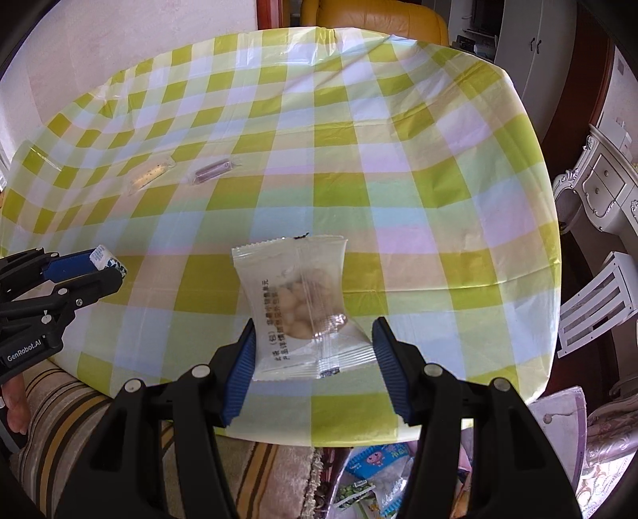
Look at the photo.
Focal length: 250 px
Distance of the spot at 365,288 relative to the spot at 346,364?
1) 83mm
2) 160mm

1

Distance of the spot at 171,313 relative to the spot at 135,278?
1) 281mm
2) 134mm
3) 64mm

3

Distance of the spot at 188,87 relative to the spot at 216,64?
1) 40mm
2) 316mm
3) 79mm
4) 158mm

3

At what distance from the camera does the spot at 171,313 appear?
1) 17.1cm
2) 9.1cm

1

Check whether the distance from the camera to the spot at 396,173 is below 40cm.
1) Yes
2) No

1

